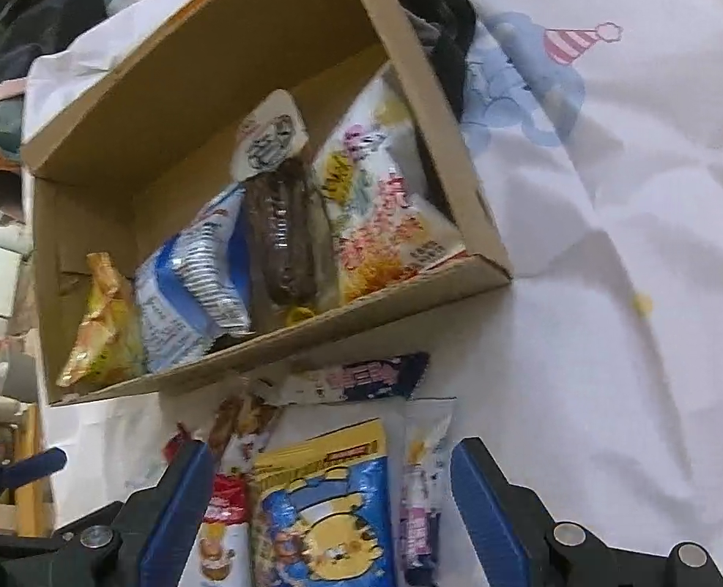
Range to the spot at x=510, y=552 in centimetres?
6.9
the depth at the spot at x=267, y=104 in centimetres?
27.7
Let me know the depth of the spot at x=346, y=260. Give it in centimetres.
22.7
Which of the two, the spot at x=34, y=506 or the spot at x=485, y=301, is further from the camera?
spot at x=34, y=506
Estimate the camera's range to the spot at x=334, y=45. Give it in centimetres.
25.8
